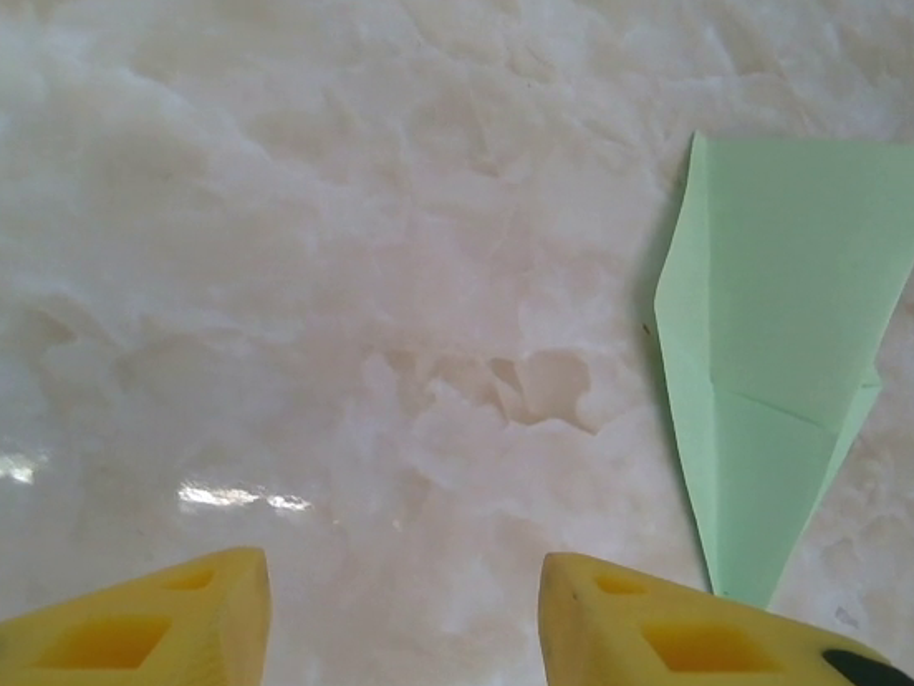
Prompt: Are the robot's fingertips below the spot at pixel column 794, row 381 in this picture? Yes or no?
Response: yes

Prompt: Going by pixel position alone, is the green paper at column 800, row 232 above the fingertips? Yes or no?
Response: yes

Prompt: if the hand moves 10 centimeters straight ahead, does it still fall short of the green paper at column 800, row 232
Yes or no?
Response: yes

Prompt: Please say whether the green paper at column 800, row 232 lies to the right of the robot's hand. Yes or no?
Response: yes

